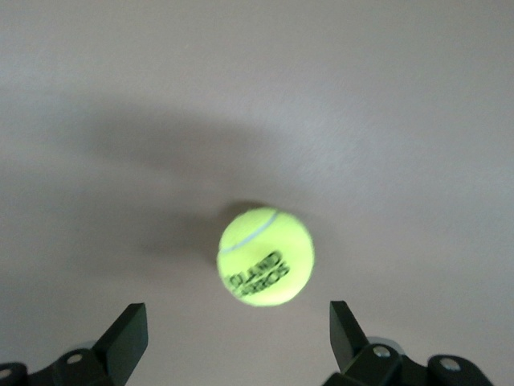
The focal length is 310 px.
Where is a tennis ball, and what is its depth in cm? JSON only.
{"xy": [267, 248], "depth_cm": 19.5}
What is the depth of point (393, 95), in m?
0.239
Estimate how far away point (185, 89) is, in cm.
23.2
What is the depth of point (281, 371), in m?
0.273
